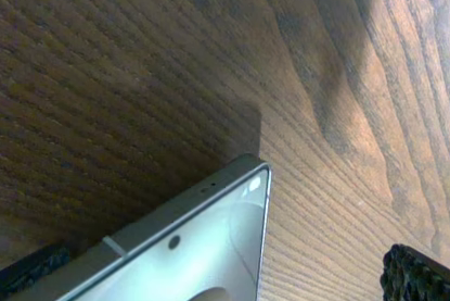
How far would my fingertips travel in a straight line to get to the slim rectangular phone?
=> 1.8cm
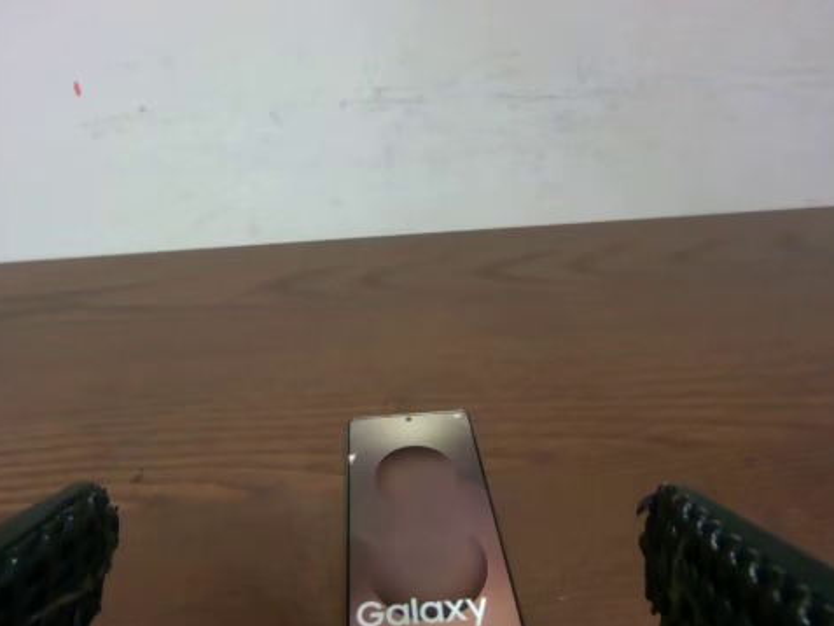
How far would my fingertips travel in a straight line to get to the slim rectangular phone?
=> 19.3cm
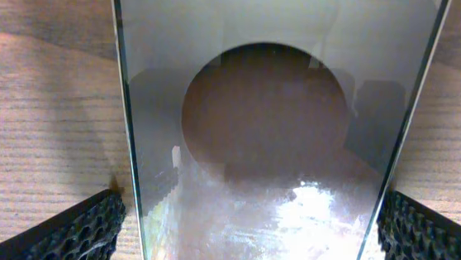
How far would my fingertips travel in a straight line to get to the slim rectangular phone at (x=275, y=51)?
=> 5.7cm
